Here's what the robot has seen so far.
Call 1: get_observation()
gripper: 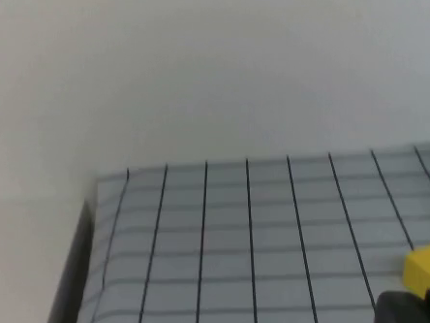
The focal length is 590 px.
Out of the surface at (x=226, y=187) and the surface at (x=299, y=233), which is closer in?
the surface at (x=299, y=233)
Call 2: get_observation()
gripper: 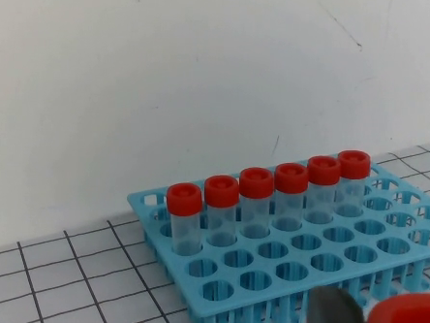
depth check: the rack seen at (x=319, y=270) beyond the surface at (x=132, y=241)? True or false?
false
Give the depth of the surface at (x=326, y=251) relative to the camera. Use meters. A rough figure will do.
about 0.52 metres
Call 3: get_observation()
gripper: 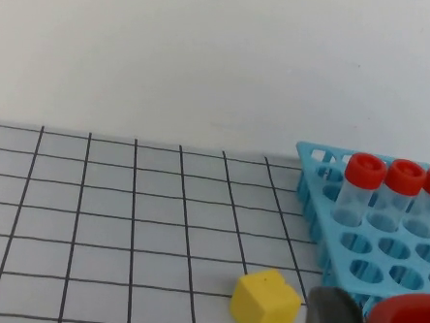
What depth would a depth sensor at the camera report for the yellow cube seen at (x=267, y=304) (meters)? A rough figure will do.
about 0.44 metres
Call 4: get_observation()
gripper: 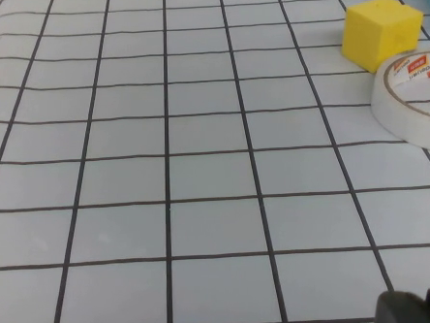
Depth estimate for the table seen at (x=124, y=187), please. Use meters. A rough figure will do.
about 0.33 metres
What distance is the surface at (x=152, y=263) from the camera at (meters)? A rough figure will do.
about 0.28 metres
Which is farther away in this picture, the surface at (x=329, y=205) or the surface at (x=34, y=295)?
the surface at (x=329, y=205)
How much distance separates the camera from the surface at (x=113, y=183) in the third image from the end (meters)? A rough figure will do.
about 0.67 metres
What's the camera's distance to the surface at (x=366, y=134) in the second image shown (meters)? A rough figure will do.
about 0.78 metres
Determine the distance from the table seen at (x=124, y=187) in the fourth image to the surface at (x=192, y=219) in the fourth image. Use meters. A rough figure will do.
about 0.05 metres
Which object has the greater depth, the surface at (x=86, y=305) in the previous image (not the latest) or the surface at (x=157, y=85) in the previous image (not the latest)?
the surface at (x=157, y=85) in the previous image (not the latest)
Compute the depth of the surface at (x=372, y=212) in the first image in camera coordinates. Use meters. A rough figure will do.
about 0.63 metres
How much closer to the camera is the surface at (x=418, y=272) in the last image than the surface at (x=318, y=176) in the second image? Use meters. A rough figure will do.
0.27 metres
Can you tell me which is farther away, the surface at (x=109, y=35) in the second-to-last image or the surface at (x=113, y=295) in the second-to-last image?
the surface at (x=109, y=35) in the second-to-last image
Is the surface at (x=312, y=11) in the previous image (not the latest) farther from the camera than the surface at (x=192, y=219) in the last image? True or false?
true
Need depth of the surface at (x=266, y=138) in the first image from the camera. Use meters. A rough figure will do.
about 0.74 metres
